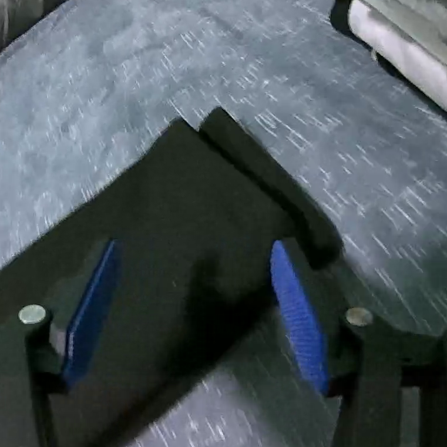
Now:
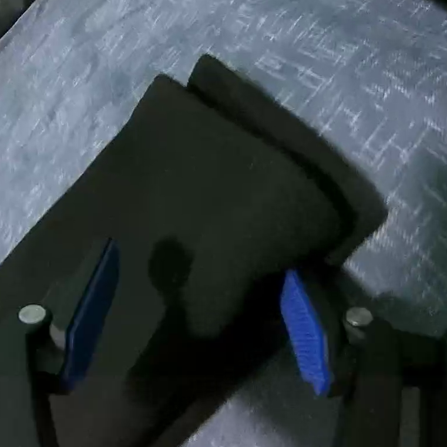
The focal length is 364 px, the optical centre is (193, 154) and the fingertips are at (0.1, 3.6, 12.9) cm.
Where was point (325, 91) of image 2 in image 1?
[308, 152]
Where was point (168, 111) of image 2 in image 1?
[181, 151]
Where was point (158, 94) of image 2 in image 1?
[174, 135]
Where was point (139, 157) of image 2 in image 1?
[150, 181]
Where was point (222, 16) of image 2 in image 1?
[231, 69]
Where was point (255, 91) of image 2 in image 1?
[253, 142]
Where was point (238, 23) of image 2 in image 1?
[245, 79]
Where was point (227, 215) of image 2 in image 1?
[220, 236]
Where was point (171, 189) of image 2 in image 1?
[176, 211]
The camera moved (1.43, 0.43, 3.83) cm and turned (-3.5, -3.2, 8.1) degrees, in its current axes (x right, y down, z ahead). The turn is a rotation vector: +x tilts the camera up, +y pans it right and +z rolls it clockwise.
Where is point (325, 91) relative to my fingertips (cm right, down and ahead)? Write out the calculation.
Match in image 1: (308, 152)
Lens distortion: small
Without the rotation = (308, 152) rotated by (3.5, 3.2, -8.1) degrees = (328, 112)
Shift in y = 112 - 91 = 21 px
Pixels from centre = 112 - 154 = -42 px
Depth = (focal length * move down - pixels from centre * move ahead) / shift = (364 * 0.43 - (-42) * 3.83) / 21 = (156.52 - (-160.86)) / 21 = 317.38 / 21 = 15.1 cm
Right of the camera: about 5.8 cm
Down from the camera: about -2.8 cm
Offset = (right, down, depth) - fingertips = (5.8, -2.8, 15.1) - (0.1, 3.6, 12.9) = (5.7, -6.4, 2.2) cm
Is that point where the fingertips would close? no
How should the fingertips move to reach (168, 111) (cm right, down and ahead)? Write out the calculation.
Match in image 1: (181, 151)
Lens distortion: small
Without the rotation = (181, 151) rotated by (3.5, 3.2, -8.1) degrees = (199, 129)
Shift in x = 199 - 168 = 31 px
Pixels from centre = 199 - 193 = 6 px
Depth = (focal length * move right - pixels from centre * move ahead) / shift = (364 * 1.43 - 6 * 3.83) / 31 = (520.52 - 22.98) / 31 = 497.54 / 31 = 16.0 cm
Right of the camera = (x - centre x) * depth / focal length = (168 - 193) * 16.0 / 364 = -1.1 cm
Down from the camera = (y - centre y) * depth / focal length = (111 - 154) * 16.0 / 364 = -1.9 cm
Offset = (right, down, depth) - fingertips = (-1.1, -1.9, 16.0) - (0.1, 3.6, 12.9) = (-1.2, -5.5, 3.1) cm
Is that point where the fingertips would close? no
